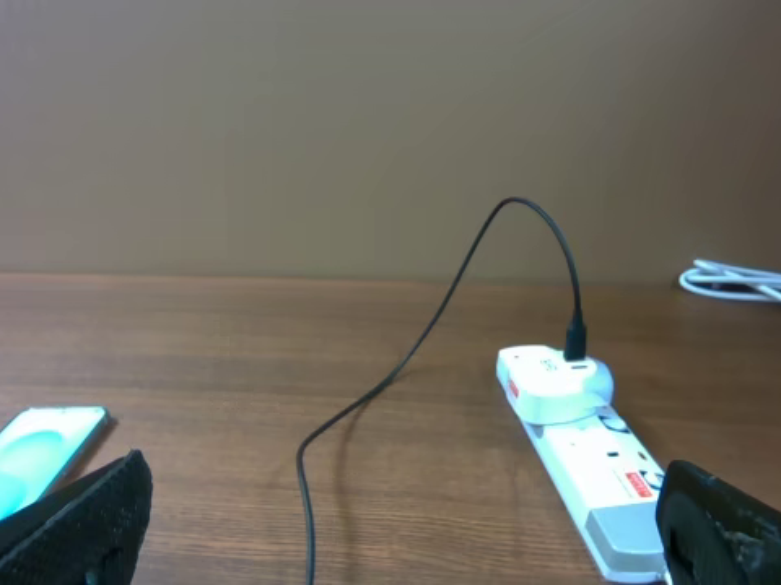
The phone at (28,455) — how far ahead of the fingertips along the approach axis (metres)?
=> approximately 0.20 m
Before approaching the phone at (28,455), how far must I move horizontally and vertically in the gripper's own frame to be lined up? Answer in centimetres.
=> 26 cm left, 18 cm down
